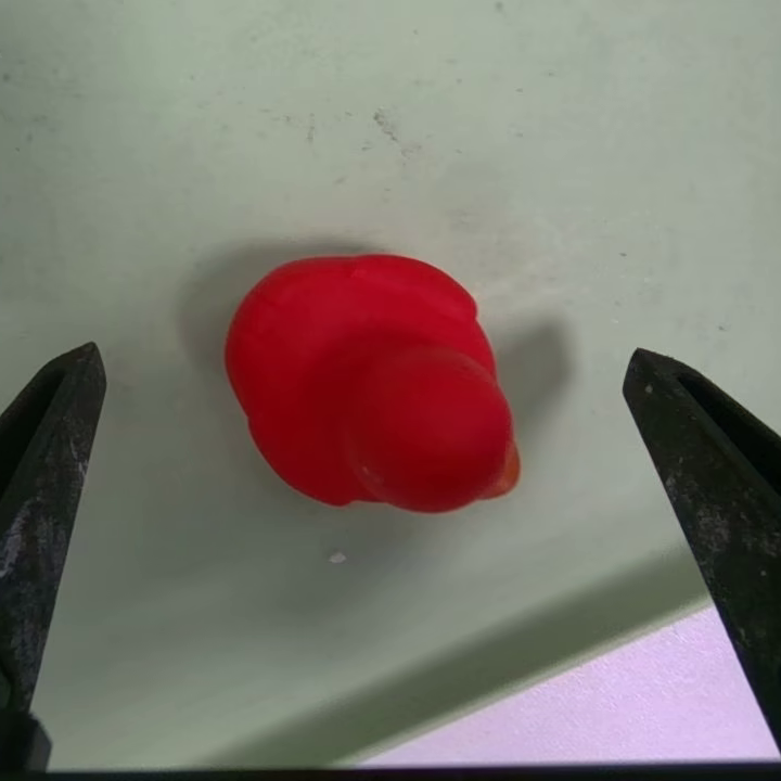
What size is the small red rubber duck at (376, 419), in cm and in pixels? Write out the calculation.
Real size ≈ 4.4 cm
Edge pixels: (327, 257), (404, 507)
Size in pixels = √((404 − 327)² + (507 − 257)²) = 262 px
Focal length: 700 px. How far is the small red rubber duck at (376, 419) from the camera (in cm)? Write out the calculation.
Distance from the camera = focal length × real size / size in pixels = 700 × 4.4 / 262 = 11.8 cm
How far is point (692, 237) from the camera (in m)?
0.14
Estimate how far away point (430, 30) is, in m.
0.13
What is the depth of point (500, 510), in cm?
14.7
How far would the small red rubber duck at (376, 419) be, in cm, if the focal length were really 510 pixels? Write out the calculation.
Distance from the camera = focal length × real size / size in pixels = 510 × 4.4 / 262 = 8.6 cm
